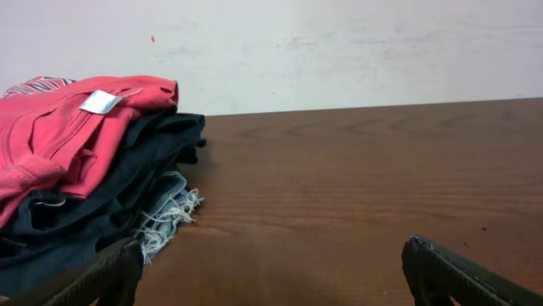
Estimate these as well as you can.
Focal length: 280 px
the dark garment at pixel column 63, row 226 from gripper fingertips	19 cm
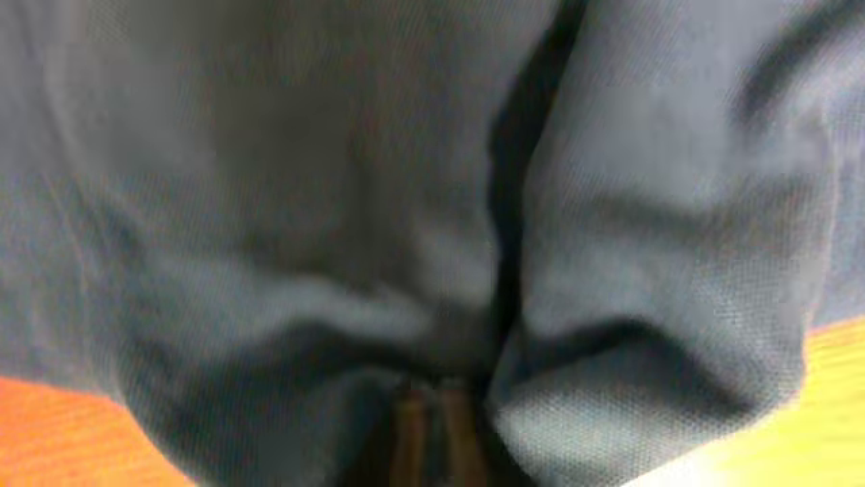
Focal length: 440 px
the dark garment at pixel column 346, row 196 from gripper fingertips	5 cm
